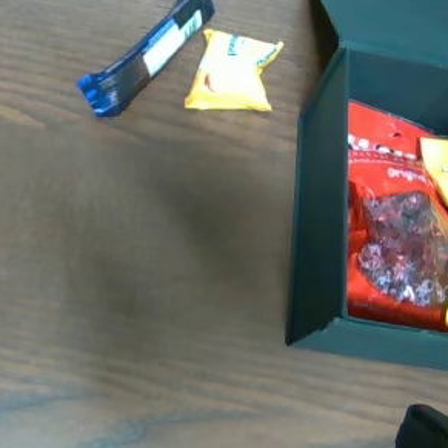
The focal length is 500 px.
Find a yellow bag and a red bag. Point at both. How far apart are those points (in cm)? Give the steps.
Yellow bag: at (228, 90), depth ≈ 36.4 cm
Red bag: at (402, 259), depth ≈ 30.8 cm
Gap across the image ≈ 15.9 cm
Depth gap = 36.4 − 30.8 = 5.6 cm
Straight-line distance = √(gap across the image² + depth gap²) = √(15.9² + 5.6²) = 16.9 cm
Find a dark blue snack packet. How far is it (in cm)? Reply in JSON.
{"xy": [108, 86], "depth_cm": 35.3}
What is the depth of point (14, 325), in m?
0.316
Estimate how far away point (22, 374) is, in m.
0.306
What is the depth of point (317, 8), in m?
0.428
